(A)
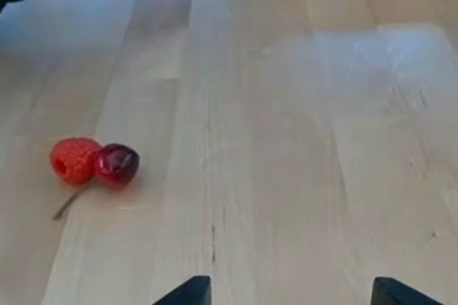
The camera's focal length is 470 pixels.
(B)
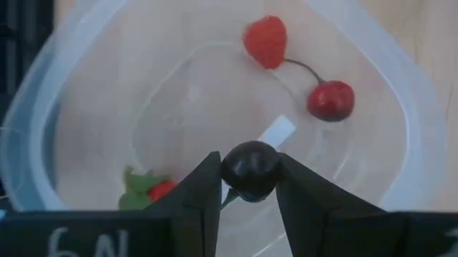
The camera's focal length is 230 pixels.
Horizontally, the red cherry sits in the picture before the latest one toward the left.
